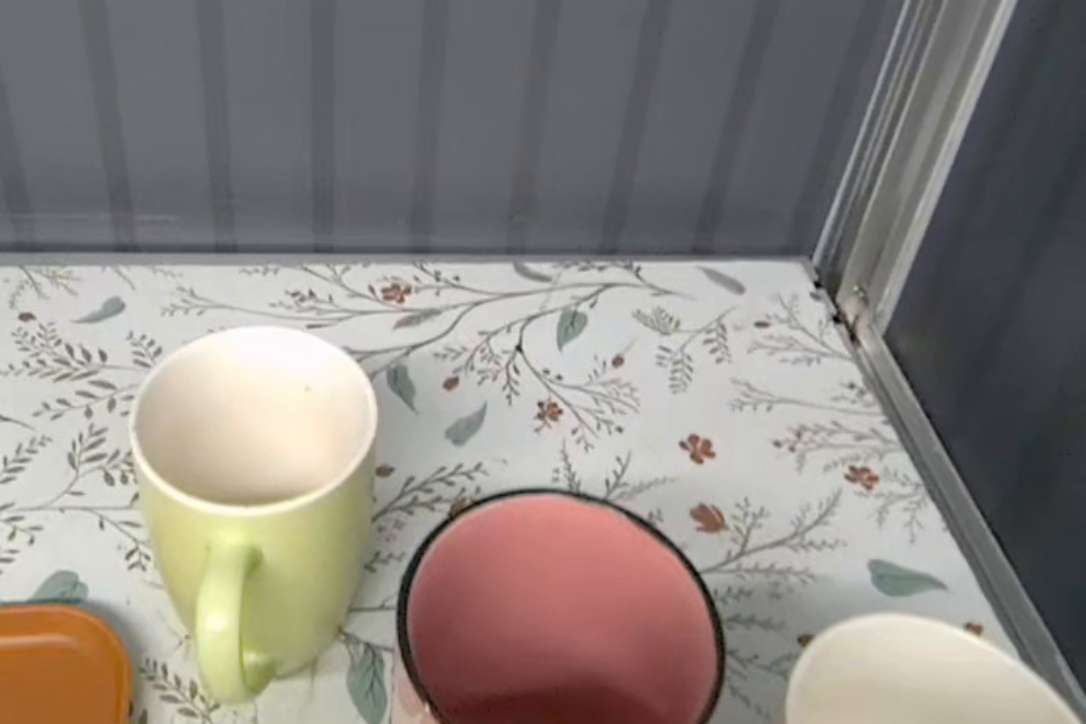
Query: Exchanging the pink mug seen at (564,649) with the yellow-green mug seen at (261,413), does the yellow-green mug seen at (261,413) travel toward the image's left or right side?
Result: right
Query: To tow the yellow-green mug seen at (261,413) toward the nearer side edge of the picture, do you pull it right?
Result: no
